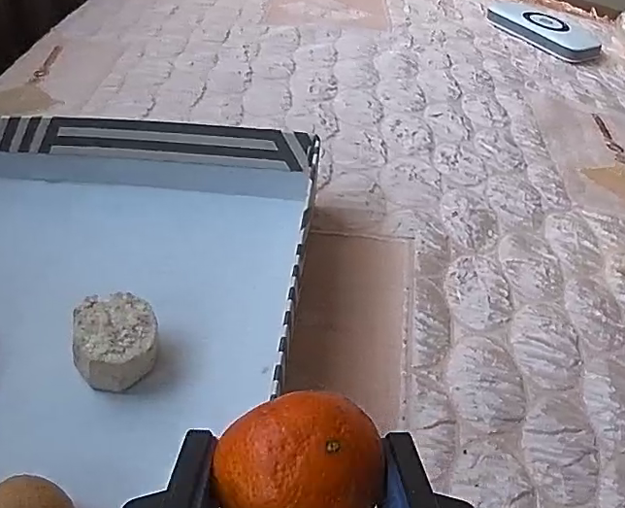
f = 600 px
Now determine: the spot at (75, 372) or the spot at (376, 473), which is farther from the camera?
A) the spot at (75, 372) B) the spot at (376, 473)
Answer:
A
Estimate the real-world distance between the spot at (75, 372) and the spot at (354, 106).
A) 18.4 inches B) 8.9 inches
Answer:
B
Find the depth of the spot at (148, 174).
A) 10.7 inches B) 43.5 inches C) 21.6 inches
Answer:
A
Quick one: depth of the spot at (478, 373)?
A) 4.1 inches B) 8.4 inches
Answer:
B
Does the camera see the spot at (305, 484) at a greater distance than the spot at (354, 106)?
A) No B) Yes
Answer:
A
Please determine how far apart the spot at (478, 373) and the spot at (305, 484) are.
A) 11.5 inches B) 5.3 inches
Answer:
B
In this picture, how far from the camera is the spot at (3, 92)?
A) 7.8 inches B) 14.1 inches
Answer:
B
